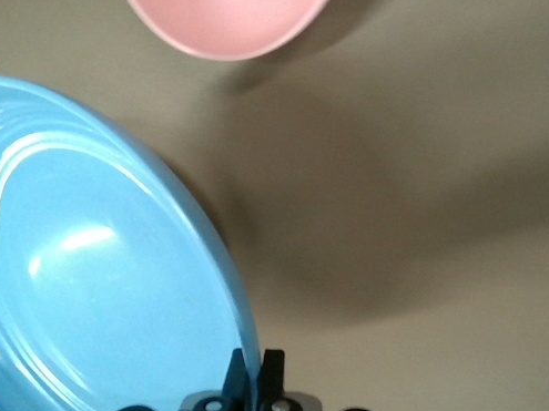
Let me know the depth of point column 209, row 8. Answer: Somewhere near 26.2cm.
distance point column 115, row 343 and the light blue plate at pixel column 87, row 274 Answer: It's about 3.6cm.
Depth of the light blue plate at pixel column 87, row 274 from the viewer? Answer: Close to 19.6cm.
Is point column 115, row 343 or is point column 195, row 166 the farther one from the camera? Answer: Looks like point column 195, row 166.
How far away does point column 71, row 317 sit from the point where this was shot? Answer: Approximately 20.8cm.
